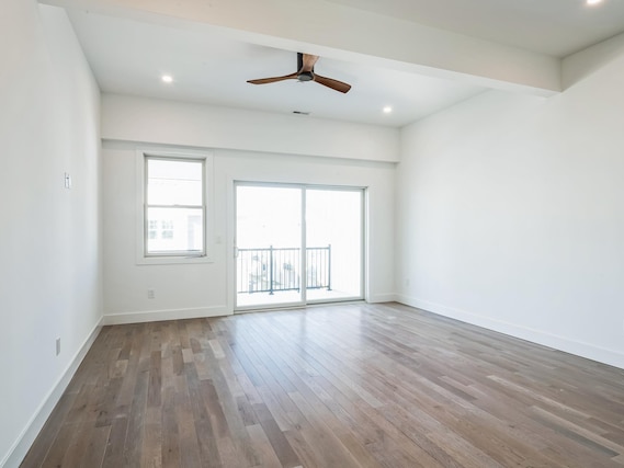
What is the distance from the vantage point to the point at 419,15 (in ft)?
9.60

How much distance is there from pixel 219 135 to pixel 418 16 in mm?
3052

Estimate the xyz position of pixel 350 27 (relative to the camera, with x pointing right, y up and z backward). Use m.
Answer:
(0.31, 1.69, -2.81)

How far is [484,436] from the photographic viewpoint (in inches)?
84.5

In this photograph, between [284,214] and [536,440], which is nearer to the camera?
[536,440]

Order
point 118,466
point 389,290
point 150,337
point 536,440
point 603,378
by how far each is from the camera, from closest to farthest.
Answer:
1. point 118,466
2. point 536,440
3. point 603,378
4. point 150,337
5. point 389,290

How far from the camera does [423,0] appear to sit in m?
2.73

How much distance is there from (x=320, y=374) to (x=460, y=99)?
13.5 feet

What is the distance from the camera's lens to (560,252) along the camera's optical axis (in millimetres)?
3791

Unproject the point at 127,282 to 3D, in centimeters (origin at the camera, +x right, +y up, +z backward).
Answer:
(-254, -67, -459)

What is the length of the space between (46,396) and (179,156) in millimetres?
3495

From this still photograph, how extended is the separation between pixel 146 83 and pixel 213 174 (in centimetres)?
145

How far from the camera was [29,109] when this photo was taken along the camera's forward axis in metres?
1.98

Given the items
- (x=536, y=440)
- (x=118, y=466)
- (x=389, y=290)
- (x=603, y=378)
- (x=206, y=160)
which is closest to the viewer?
(x=118, y=466)

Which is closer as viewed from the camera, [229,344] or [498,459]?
[498,459]

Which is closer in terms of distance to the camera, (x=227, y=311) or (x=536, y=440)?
(x=536, y=440)

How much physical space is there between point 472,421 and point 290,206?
4.05 metres

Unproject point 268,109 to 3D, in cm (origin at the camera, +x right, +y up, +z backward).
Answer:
(-66, 187, -509)

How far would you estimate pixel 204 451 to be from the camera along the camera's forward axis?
1935mm

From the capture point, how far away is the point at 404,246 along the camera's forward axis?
6117mm

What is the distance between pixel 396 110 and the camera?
522 cm

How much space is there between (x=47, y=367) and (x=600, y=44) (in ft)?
18.2

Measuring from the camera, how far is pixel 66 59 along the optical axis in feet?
9.05
